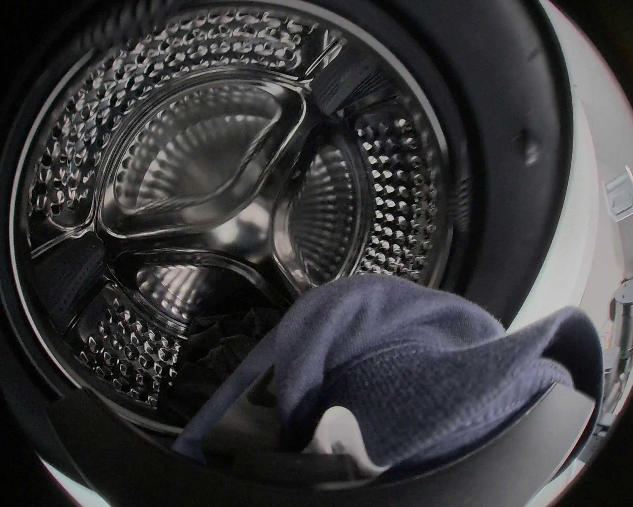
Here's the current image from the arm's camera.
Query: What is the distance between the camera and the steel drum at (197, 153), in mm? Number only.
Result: 203
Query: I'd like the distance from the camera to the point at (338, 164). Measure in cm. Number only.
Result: 30.6
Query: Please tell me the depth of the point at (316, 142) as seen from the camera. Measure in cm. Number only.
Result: 26.5
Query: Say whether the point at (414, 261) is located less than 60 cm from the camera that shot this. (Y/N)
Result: Y
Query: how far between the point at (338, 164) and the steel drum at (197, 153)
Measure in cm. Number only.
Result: 24.6
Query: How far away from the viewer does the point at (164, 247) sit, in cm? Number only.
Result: 21.0
